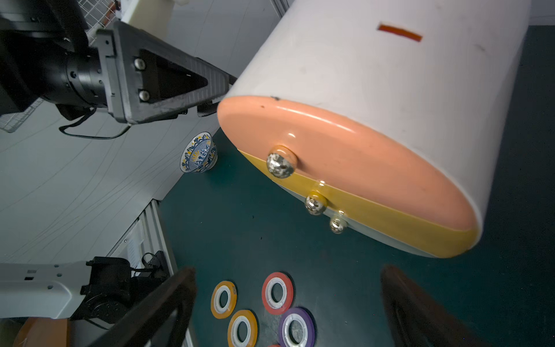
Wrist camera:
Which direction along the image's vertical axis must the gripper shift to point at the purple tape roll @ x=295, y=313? down
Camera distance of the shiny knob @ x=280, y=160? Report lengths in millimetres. 111 mm
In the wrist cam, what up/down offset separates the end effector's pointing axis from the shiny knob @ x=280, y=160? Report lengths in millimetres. 43 mm up
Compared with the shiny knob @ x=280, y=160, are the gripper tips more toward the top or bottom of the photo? bottom
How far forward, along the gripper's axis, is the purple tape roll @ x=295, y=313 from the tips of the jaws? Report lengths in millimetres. 105 mm
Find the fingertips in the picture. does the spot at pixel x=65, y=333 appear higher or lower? lower
